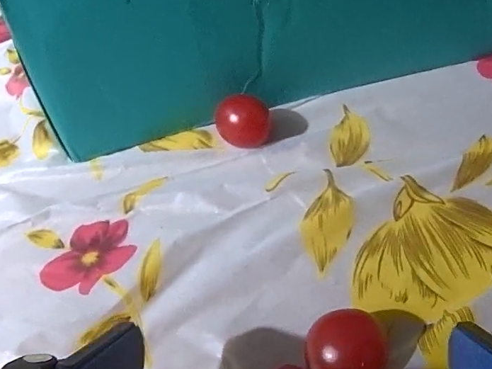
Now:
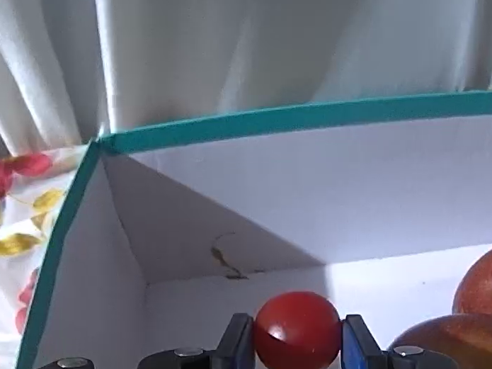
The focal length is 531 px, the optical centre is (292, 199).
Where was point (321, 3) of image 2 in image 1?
out of view
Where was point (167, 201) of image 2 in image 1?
out of view
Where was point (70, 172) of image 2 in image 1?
out of view
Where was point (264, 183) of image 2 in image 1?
out of view
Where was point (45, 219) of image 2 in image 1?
out of view
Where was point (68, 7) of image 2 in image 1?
out of view
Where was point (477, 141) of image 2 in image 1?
out of view
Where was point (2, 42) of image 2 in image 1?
out of view
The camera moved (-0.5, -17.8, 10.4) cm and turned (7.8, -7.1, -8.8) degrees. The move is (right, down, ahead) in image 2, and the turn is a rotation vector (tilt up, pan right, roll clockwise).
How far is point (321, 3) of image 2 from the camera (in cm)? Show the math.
Same point in image 1: out of view, so can't triangulate
Depth ~ 39.7 cm
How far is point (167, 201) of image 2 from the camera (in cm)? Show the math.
Same point in image 1: out of view, so can't triangulate
Depth ~ 27.3 cm
